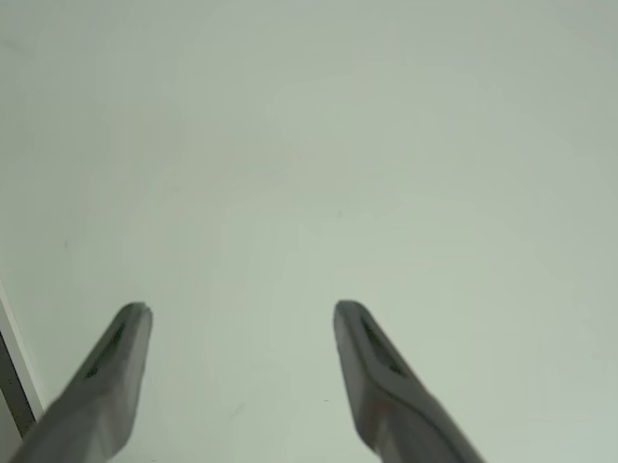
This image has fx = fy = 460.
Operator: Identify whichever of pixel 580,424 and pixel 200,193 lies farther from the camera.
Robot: pixel 580,424
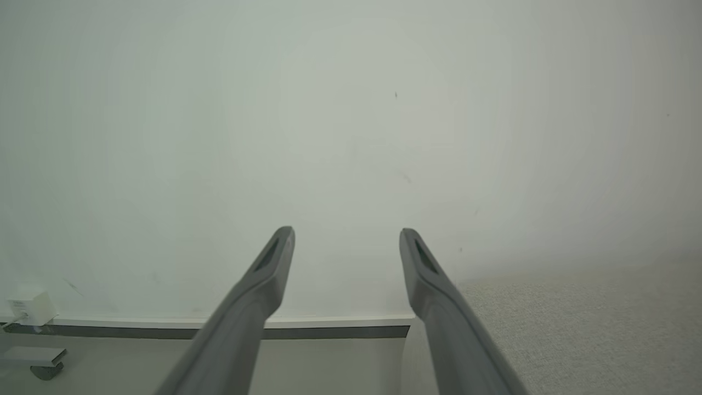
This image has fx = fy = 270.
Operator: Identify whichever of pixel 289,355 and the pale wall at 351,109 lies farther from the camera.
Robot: pixel 289,355
